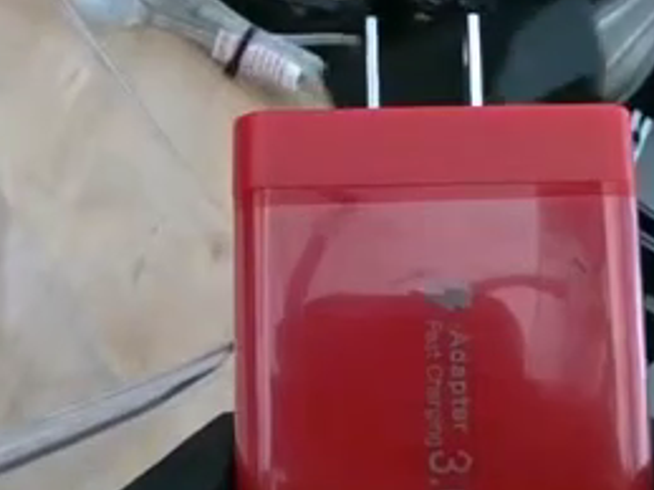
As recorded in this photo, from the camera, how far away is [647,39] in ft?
1.52

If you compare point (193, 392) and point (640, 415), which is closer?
point (640, 415)

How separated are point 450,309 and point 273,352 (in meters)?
0.02

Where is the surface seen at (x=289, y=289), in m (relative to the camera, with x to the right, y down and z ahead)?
(-0.004, 0.005, 0.093)

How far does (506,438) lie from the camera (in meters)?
0.09

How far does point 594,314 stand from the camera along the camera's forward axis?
0.09m

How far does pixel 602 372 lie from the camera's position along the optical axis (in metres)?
0.09

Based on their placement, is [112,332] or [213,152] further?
[213,152]

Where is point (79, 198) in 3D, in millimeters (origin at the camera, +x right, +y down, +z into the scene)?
(-111, -20, 371)

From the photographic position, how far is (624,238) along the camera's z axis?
92 millimetres

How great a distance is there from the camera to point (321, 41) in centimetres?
54.8

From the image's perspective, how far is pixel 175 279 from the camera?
373mm

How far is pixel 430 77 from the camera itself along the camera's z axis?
7.07 inches

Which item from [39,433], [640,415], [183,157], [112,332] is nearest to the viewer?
[640,415]

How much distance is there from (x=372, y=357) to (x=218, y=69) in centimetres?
43.8

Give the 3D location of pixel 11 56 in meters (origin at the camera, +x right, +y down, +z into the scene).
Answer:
(-0.153, -0.091, 0.406)

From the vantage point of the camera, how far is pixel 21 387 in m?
0.29

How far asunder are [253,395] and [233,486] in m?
0.01

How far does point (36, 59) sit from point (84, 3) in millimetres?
64

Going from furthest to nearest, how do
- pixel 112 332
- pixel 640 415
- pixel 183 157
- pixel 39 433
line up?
pixel 183 157
pixel 112 332
pixel 39 433
pixel 640 415

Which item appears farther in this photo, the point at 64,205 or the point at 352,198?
the point at 64,205

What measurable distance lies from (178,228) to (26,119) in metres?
0.08

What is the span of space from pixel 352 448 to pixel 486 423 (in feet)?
0.05
